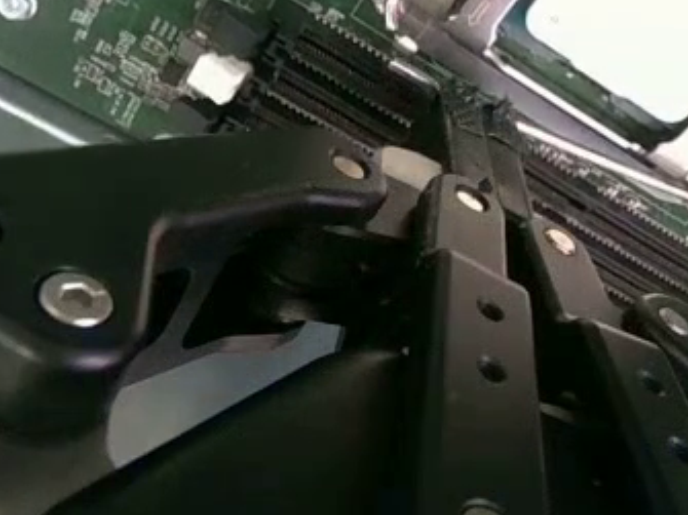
Tell me the distance between the surface at 637,245 and the surface at 442,269. -> Somewhere around 0.094 m.
Tell me the distance between the surface at 200,50 and the surface at 436,1. -> Somewhere around 0.047 m.
Tell me the distance between the surface at 631,243 and the surface at 660,460. -> Somewhere around 0.102 m.
The surface at 631,243 vs the surface at 660,460: is the first one nearer the camera? Return a boolean. -> false
depth of the surface at 637,245 -> It's 0.174 m away.
With the surface at 9,189 as zero, what's the depth of the surface at 436,1? -> by 0.061 m
